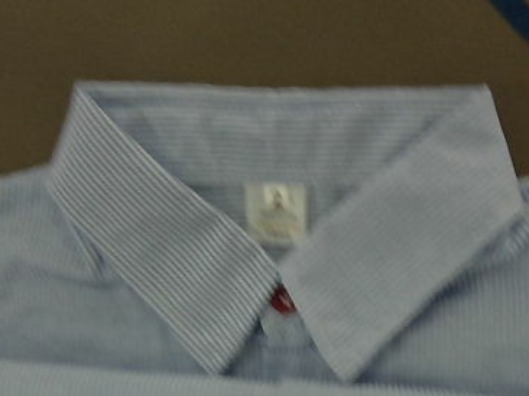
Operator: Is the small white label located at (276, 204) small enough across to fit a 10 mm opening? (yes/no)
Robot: no
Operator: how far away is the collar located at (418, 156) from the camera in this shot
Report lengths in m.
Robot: roughly 0.245 m
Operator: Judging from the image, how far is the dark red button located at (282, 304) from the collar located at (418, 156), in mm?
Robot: roughly 78 mm
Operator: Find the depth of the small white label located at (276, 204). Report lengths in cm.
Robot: roughly 25.9 cm
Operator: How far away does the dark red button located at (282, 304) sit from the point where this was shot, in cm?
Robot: roughly 26.4 cm
